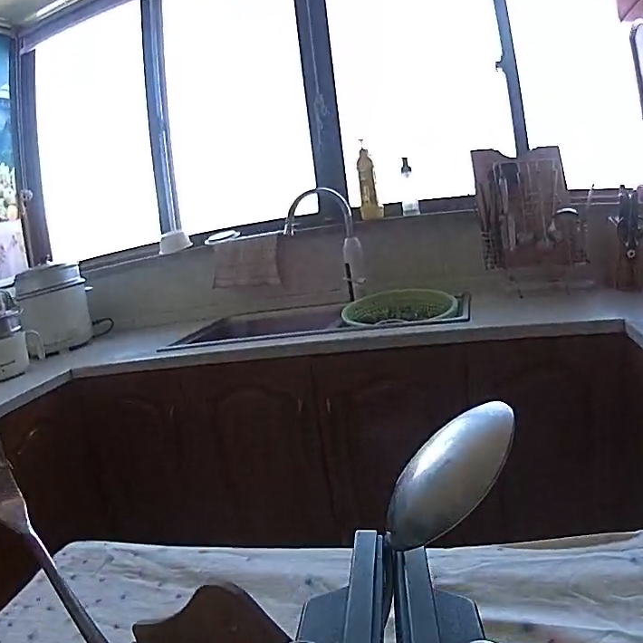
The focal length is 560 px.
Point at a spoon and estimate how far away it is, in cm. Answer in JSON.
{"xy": [451, 474], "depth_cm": 11.8}
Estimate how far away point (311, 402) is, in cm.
129.6
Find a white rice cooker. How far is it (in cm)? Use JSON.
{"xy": [49, 293], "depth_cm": 158.7}
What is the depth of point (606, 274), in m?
1.465
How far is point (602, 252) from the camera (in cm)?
144.4
